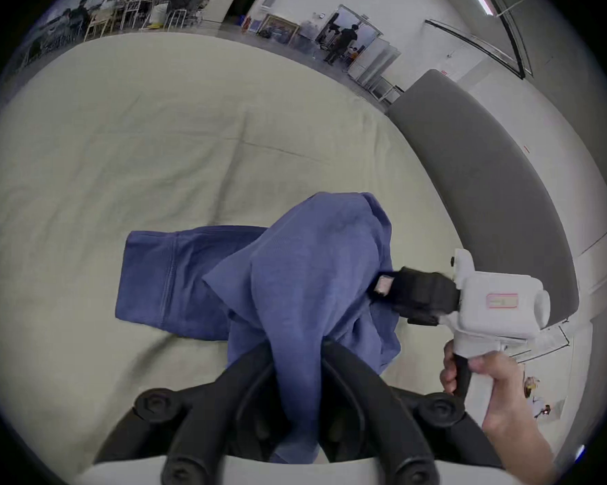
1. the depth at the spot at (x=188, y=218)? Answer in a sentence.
The distance between the lens and the spot at (x=188, y=218) is 17.5 centimeters.
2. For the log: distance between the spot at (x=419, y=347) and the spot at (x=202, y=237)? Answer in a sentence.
The distance from the spot at (x=419, y=347) to the spot at (x=202, y=237) is 37.1 centimeters.
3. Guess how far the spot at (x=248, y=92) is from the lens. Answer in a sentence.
The depth of the spot at (x=248, y=92) is 33.4 centimeters.
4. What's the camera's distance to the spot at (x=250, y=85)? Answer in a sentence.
The camera sees the spot at (x=250, y=85) at a depth of 35.7 centimeters.
